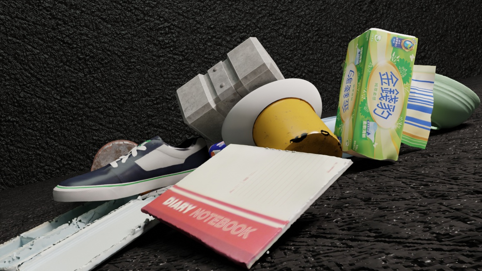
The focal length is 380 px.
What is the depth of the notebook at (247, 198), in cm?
42.0
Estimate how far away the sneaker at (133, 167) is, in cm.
59.0
